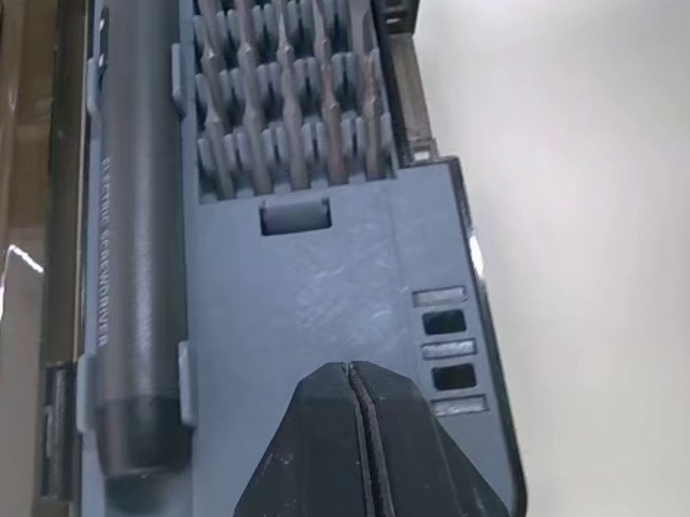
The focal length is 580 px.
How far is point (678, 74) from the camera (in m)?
0.14
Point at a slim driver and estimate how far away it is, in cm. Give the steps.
Pixel: (137, 261)
Endpoints: (100, 231), (181, 230)
Span in the image = √((181 - 100)² + (231 - 230)²) = 81 px
Physical span ≈ 1.6 cm
Depth = focal length × physical span / span in the image = 580 × 1.6 / 81 = 11.5 cm
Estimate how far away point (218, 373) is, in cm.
11.5
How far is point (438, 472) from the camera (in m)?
0.07
